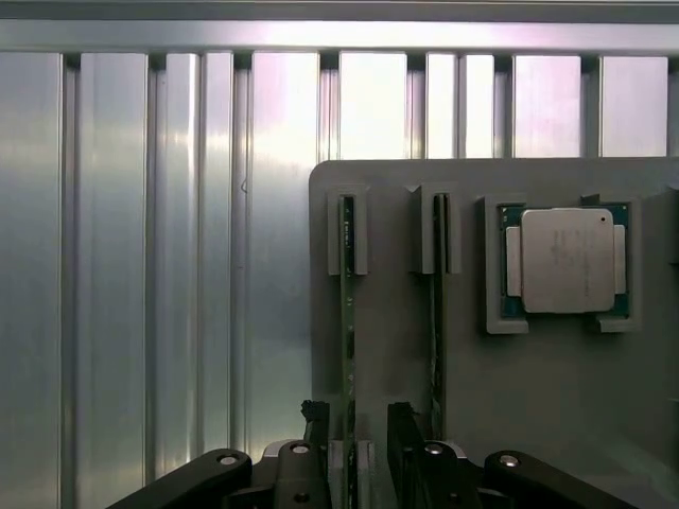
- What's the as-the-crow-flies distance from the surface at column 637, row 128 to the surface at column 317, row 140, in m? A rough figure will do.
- Estimated: 0.15 m.
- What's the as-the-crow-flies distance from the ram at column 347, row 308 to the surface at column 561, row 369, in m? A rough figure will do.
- Estimated: 0.10 m.
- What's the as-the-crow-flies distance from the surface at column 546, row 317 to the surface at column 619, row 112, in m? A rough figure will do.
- Estimated: 0.10 m.
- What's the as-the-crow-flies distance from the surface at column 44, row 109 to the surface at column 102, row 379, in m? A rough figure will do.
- Estimated: 0.13 m.
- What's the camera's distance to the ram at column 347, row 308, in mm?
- It's 166 mm away.
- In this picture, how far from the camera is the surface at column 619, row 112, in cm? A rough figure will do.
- Approximately 19 cm.
